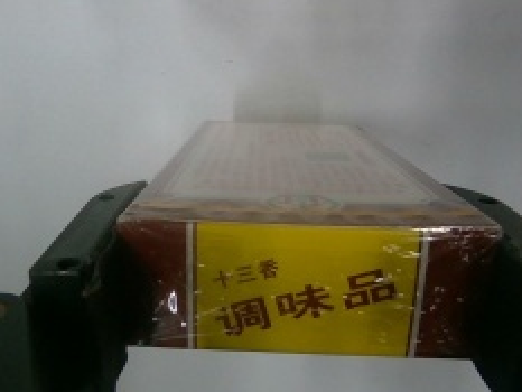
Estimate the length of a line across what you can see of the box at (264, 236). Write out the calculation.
Actual size ≈ 5.9 cm
Edge pixels: (117, 231), (493, 246)
Size in pixels = √((493 − 117)² + (246 − 231)²) = 376 px
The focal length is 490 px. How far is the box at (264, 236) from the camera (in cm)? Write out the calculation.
Distance from the camera = focal length × actual size ÷ size in pixels = 490 × 5.9 ÷ 376 = 7.7 cm
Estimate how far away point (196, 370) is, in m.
0.252
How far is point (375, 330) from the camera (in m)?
0.079
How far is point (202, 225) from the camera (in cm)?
7.5
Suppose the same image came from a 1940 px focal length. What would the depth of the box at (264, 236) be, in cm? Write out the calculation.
Distance from the camera = focal length × actual size ÷ size in pixels = 1940 × 5.9 ÷ 376 = 30.4 cm
